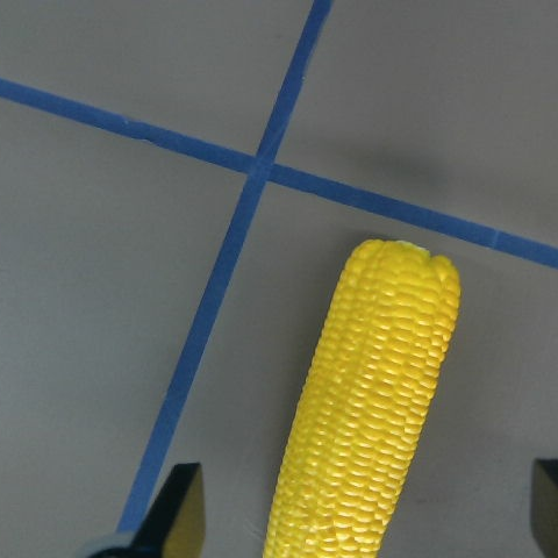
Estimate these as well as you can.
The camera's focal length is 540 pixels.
- Along the gripper's pointing direction, would the corn seen at (x=370, y=386) lie beyond a 17 mm advance? Yes or no?
- yes
- Tell me how to nudge the arm so it's aiming right at the corn seen at (x=370, y=386).
- 6 mm right; 14 mm up
